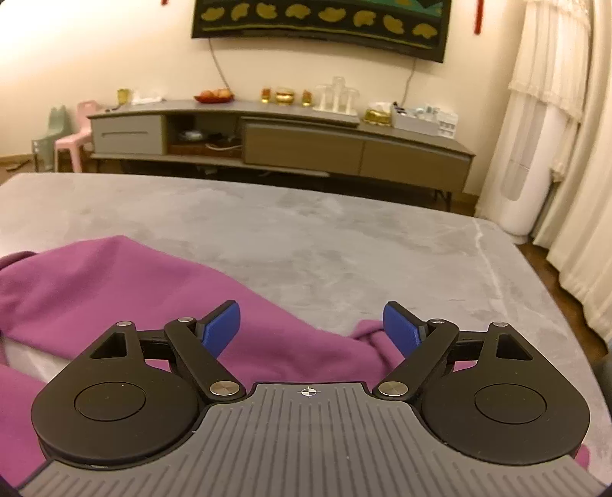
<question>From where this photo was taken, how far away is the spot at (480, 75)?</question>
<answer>128.4 cm.</answer>
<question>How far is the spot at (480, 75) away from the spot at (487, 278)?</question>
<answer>164.0 cm.</answer>
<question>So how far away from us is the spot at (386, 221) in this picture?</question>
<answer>44.0 cm.</answer>
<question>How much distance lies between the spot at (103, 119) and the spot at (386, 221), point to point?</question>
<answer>179.1 cm.</answer>
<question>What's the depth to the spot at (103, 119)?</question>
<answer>126.5 cm.</answer>
